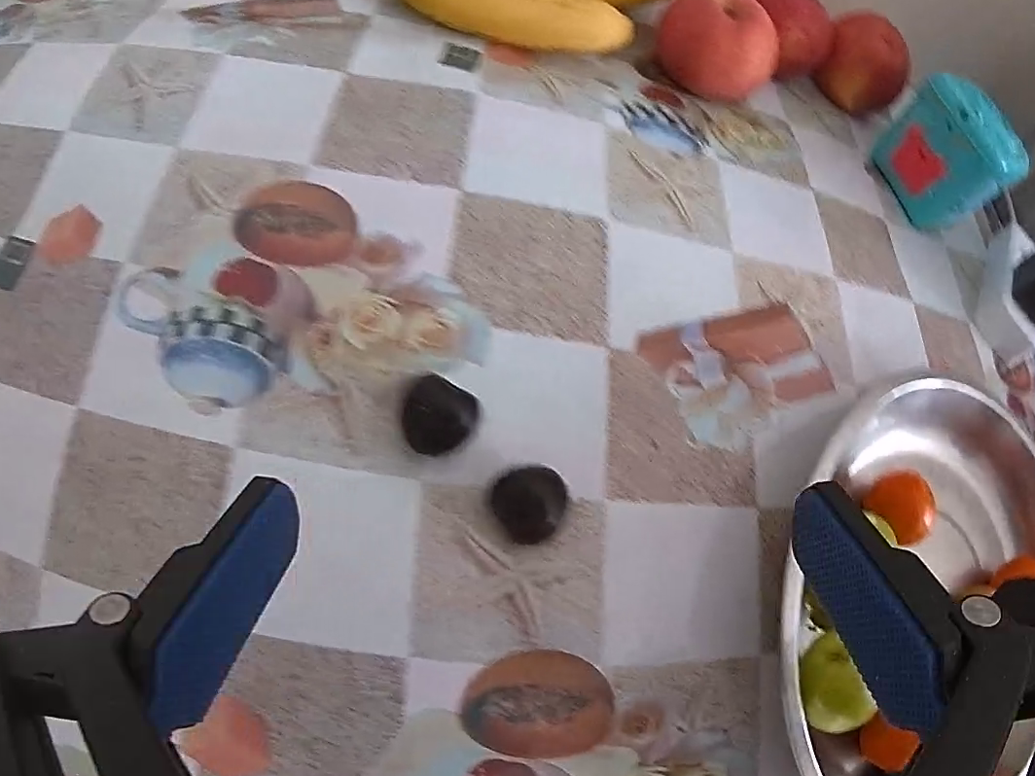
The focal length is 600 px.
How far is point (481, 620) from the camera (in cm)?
17.7
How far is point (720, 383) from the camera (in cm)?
24.4
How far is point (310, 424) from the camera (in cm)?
19.3
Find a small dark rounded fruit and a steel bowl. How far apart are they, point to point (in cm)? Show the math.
Small dark rounded fruit: pixel (527, 497), depth ≈ 18.5 cm
Steel bowl: pixel (997, 502), depth ≈ 25.3 cm
Offset across the image ≈ 26.7 cm
Depth offset = 25.3 - 18.5 = 6.8 cm
Total distance = √(offset across the image² + depth offset²) = √(26.7² + 6.8²) = 27.6 cm
